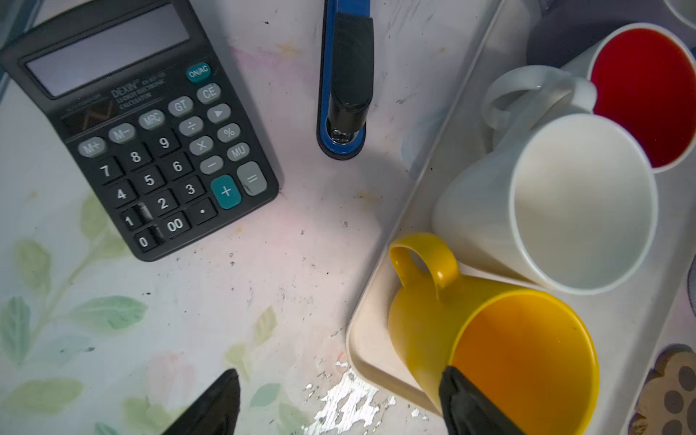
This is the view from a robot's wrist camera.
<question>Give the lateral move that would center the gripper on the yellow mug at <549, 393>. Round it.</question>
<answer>12 centimetres to the right, more or less.</answer>
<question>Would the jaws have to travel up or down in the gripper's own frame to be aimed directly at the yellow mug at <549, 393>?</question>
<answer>Go down.</answer>
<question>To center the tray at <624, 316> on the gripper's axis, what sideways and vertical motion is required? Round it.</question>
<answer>Shift 28 centimetres to the right and 8 centimetres down.</answer>
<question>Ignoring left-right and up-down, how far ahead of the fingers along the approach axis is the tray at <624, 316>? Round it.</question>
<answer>It's 12 centimetres.</answer>
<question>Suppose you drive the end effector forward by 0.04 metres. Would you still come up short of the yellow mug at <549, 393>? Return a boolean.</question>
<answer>false</answer>
